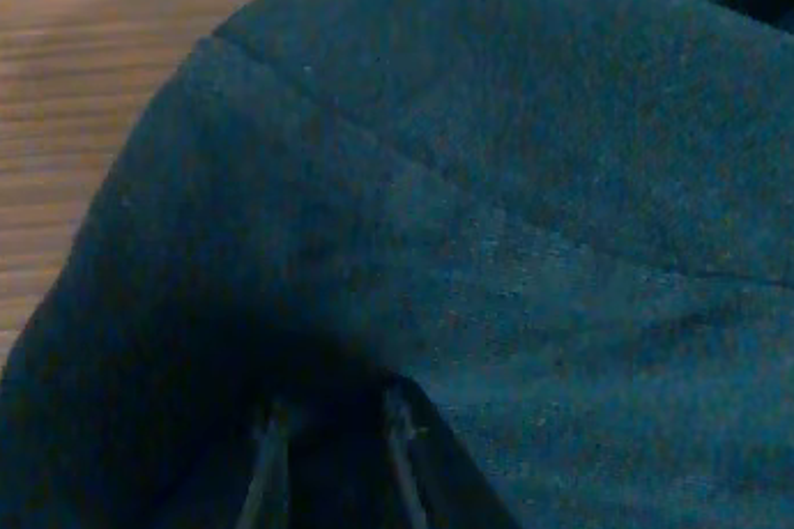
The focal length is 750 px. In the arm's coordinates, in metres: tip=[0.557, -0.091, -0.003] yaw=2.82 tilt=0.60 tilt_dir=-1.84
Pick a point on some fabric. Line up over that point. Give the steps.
Fabric: at (643, 192)
Going straight down, the gripper lands at: (333, 412)
Offset right in the picture ≈ 0.042 m
Offset up in the picture ≈ 0.030 m
Picture right, in the arm's axes = (cos(yaw), sin(yaw)) = (cos(2.82), sin(2.82)) = (-0.949, 0.316)
Picture up, in the arm's axes = (-sin(yaw), cos(yaw)) = (-0.316, -0.949)
Move = offset right * picture right + offset up * picture up = 0.042 * (-0.949, 0.316) + 0.030 * (-0.316, -0.949) = (-0.049, -0.015) m
New position = tip + move = (0.557, -0.091) + (-0.049, -0.015) = (0.508, -0.106) m
Length of the move = sqrt((-0.049)^2 + (-0.015)^2) = 0.051 m
Lined up already (within 0.02 m)? 0.051 >= 0.02, so no
